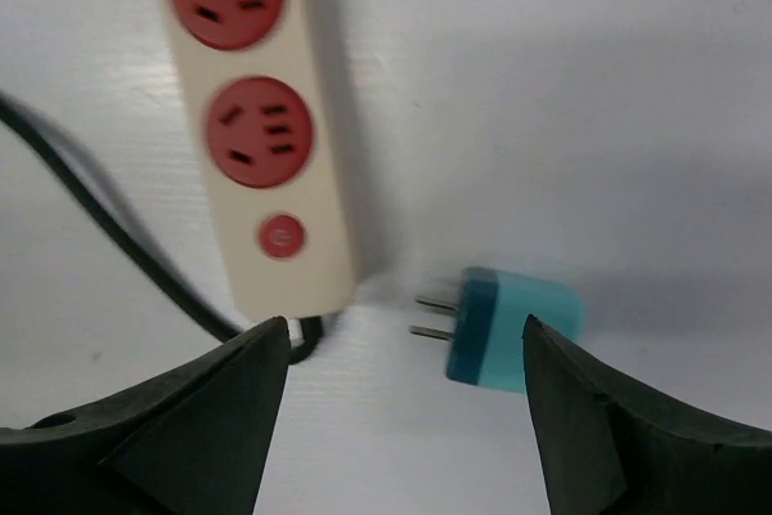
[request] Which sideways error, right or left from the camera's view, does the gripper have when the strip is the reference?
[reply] right
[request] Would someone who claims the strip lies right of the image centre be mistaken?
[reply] yes
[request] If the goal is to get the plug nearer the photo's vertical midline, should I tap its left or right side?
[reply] right
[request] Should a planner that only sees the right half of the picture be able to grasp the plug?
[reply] yes
